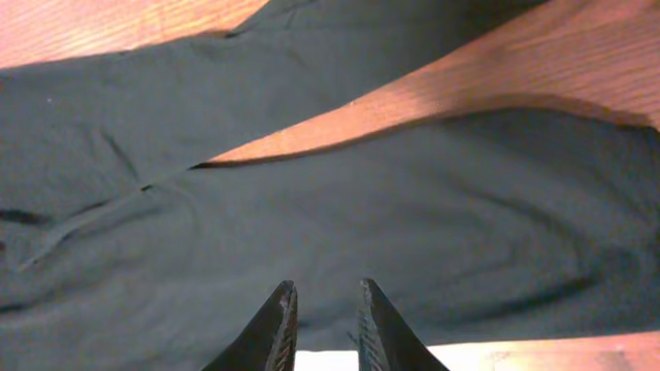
so is the black fabric @ [487, 209] left of the tool tip or what
(Y/N)
Answer:
N
Along the gripper's forward direction, how far do the fingertips have left to the black fabric @ [487, 209]? Use a full sentence.
Answer:
The fingertips would draw even with the black fabric @ [487, 209] after a forward move of 10.7 cm.
